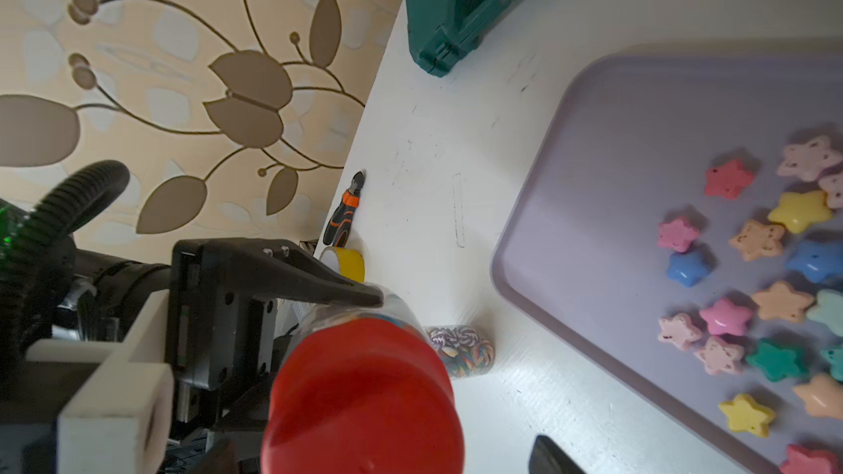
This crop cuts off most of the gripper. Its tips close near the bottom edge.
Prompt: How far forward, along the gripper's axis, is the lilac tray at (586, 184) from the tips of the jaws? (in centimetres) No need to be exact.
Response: 23 centimetres

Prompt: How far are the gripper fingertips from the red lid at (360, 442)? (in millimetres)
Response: 6 millimetres

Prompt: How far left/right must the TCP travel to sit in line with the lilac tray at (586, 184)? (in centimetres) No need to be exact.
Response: 18 centimetres to the right

